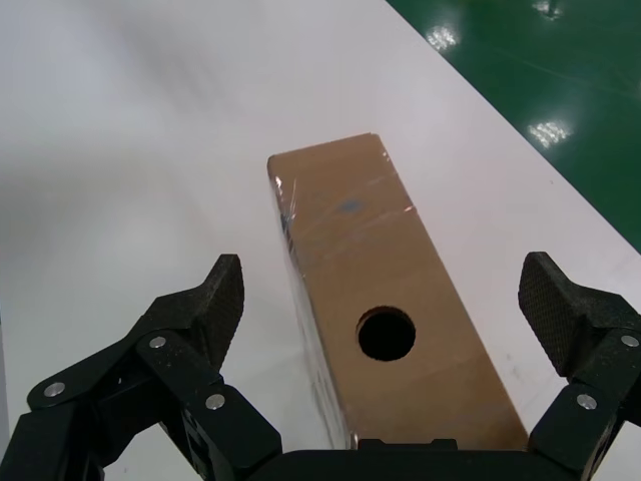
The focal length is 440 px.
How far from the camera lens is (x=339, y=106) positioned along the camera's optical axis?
1.777ft

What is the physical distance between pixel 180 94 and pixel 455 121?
34.9 cm

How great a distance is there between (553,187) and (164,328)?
0.45m

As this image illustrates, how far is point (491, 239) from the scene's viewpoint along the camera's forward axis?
42.4 centimetres

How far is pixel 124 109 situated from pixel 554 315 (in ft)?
1.90

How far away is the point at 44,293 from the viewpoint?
0.44m

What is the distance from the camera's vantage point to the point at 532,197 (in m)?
0.44

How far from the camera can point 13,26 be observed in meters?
0.68

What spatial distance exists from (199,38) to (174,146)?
207 millimetres

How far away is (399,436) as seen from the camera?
12.7 centimetres

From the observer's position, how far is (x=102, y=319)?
1.390 ft

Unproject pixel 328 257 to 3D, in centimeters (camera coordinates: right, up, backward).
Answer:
(0.3, -0.6, -16.1)

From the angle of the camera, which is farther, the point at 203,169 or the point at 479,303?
the point at 203,169

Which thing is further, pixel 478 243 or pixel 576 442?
pixel 478 243

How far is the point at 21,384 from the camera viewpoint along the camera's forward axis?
0.40 metres

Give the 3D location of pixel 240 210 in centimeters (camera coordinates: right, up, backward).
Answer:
(-8.3, 3.1, -47.3)

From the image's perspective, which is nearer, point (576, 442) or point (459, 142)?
point (576, 442)

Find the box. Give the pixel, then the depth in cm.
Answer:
[371, 230], 16.5 cm
